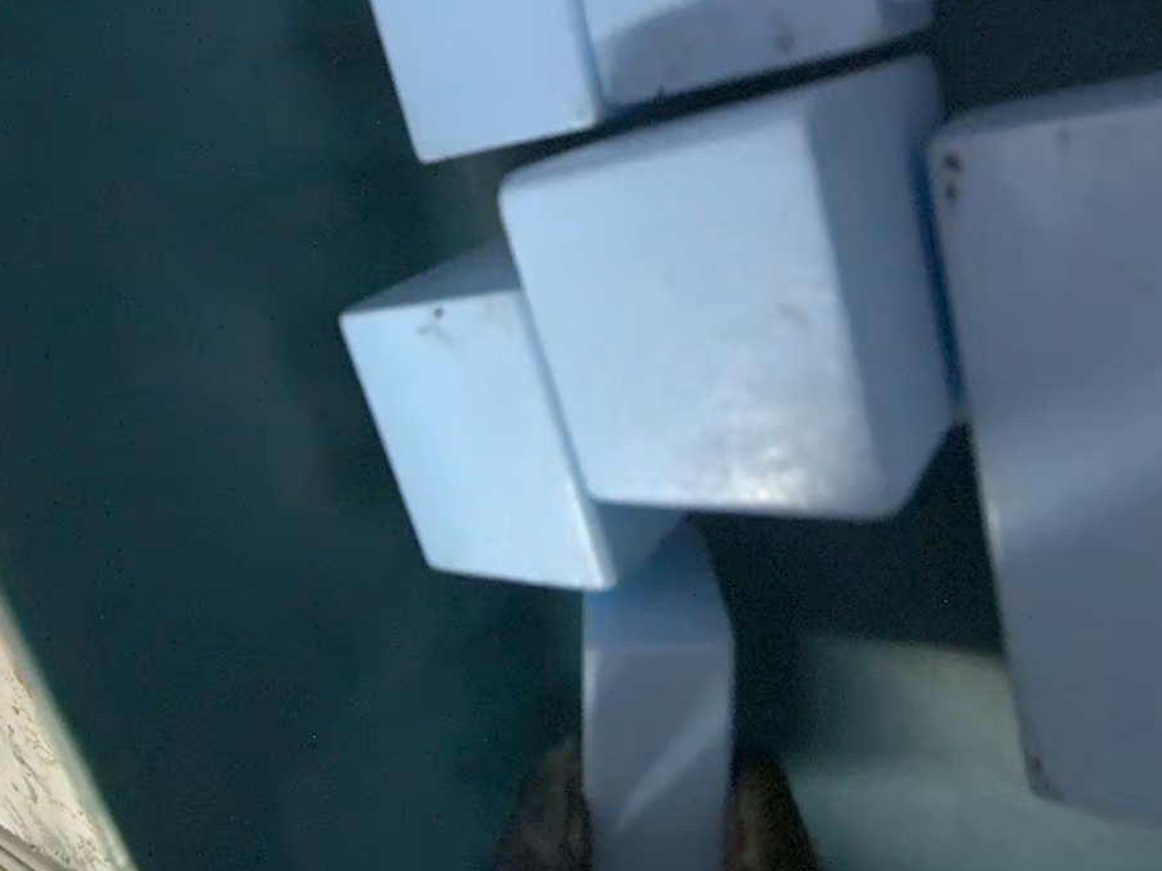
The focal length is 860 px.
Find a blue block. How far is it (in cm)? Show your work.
Position in the image: (720, 246)
Edges: (709, 110), (816, 514)
Apparent size = sqrt((816 - 709)^2 + (514 - 110)^2) = 418 px
Physical size: about 3.1 cm
Distance = focal length * physical size / apparent size = 860 * 3.1 / 418 = 6.4 cm
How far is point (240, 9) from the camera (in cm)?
9.5
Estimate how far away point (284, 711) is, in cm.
9.9
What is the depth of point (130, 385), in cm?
8.7
